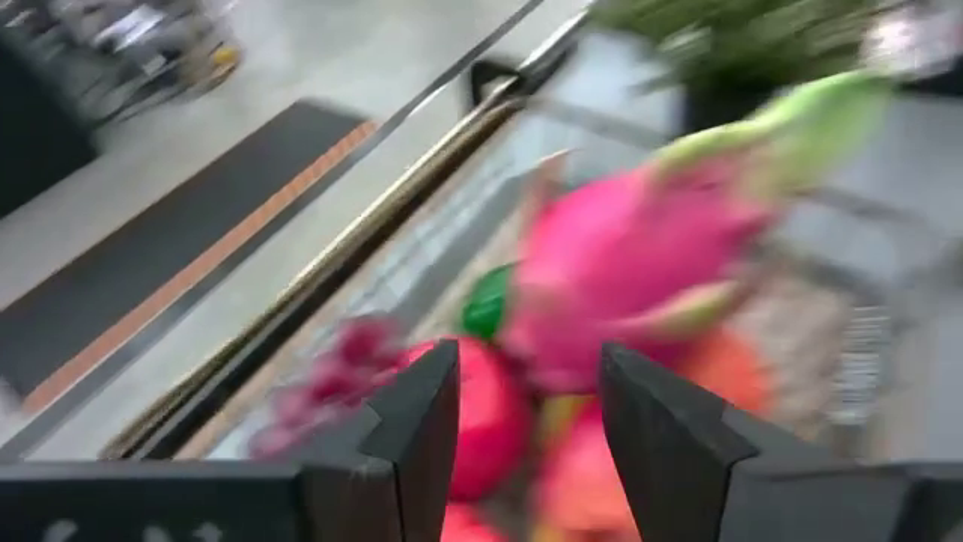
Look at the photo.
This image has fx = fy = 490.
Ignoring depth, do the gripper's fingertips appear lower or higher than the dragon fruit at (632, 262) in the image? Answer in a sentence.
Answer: The gripper's fingertips are lower in the image.
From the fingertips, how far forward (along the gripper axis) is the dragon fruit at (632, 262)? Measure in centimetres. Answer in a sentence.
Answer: For the fingertips to be even with the dragon fruit at (632, 262), the arm must advance 7.6 centimetres.
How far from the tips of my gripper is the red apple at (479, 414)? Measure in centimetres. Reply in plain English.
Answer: Straight-line range from the fingertips to the red apple at (479, 414): 11.9 centimetres.
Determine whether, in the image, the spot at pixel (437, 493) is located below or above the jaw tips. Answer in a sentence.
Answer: In the image, the spot at pixel (437, 493) is below the jaw tips.
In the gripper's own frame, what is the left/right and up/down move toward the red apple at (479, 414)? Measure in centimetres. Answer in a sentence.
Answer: The in-plane displacement from the gripper axis to the red apple at (479, 414) amounts to 1.3 centimetres left and 7.8 centimetres down.
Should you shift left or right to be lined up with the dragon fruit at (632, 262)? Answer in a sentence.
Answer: In the photo, the dragon fruit at (632, 262) is found to the right of the gripper.
